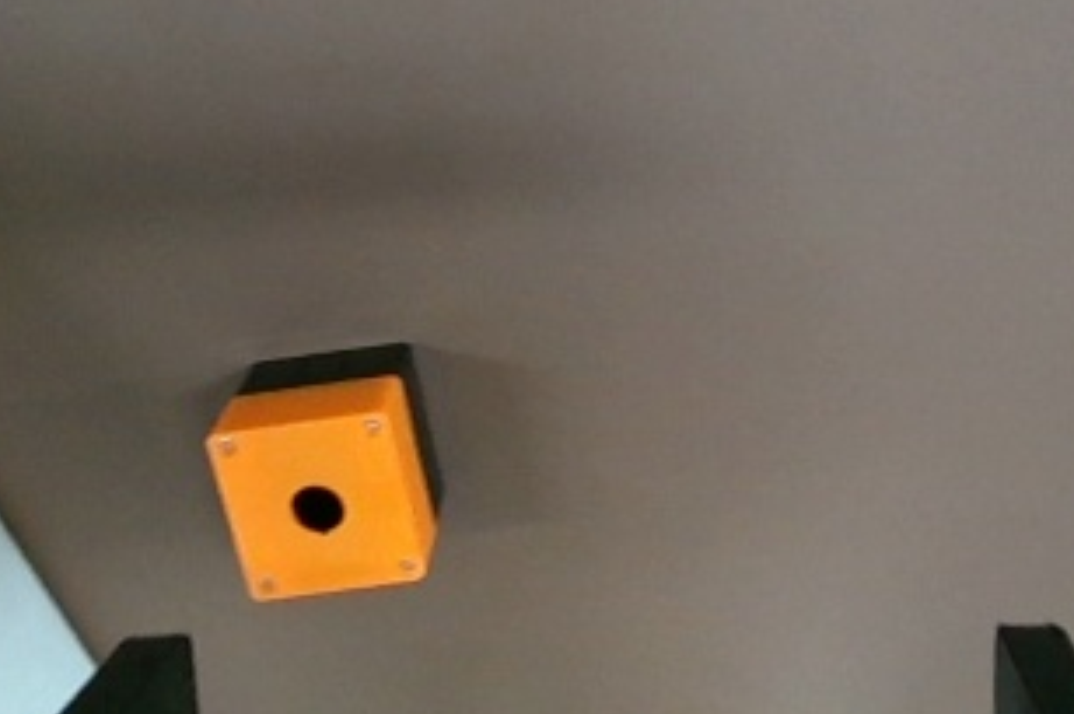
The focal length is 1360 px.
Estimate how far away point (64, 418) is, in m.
0.59
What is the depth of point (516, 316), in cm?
58.0
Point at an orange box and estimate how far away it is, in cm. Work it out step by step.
Pixel: (323, 467)
Edges: (309, 359), (339, 588)
Size in pixels = √((339 - 309)² + (588 - 359)²) = 231 px
Real size ≈ 9.4 cm
Distance = focal length × real size / size in pixels = 1360 × 9.4 / 231 = 55.3 cm
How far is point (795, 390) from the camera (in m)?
0.59
